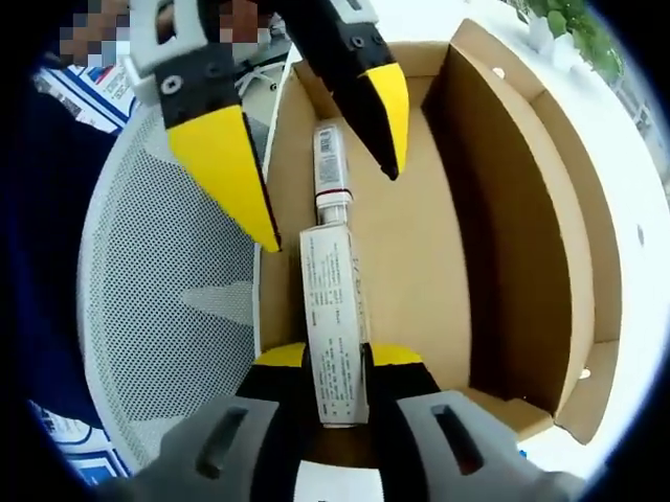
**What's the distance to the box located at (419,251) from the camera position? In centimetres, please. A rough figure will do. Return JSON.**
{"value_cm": 17}

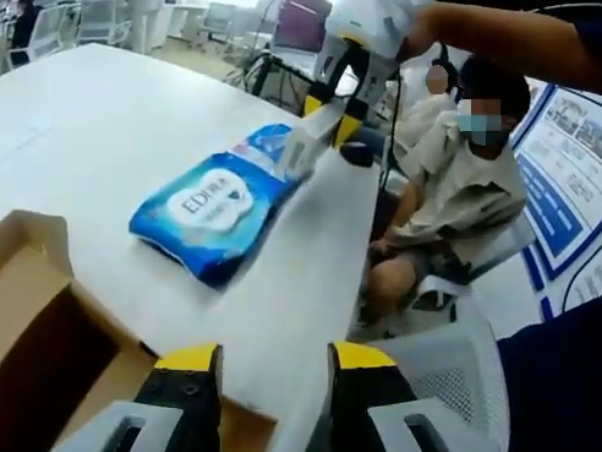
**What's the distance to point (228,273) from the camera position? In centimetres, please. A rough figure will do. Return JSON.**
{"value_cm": 26}

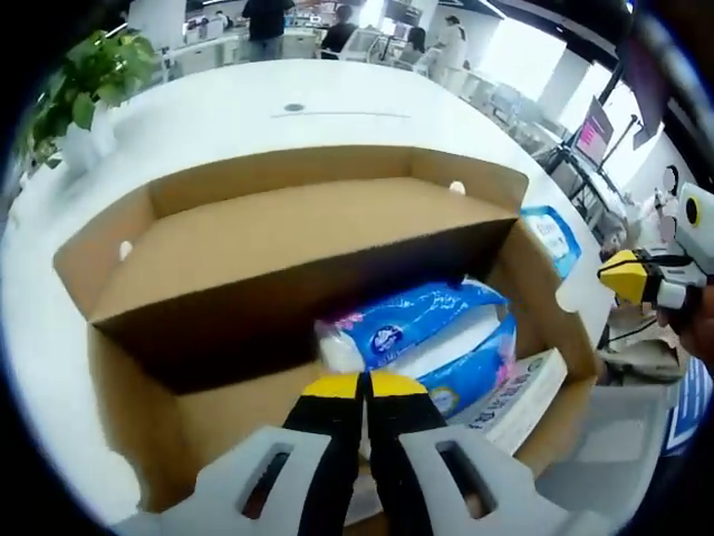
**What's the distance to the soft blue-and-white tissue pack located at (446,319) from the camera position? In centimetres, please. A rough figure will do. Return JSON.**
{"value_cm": 13}

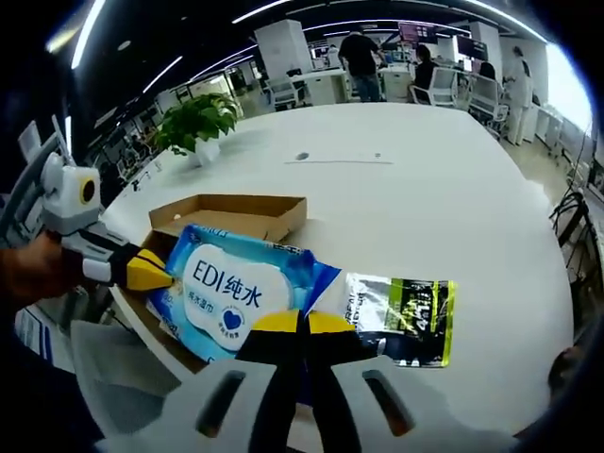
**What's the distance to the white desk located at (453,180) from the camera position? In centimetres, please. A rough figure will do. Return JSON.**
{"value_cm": 34}

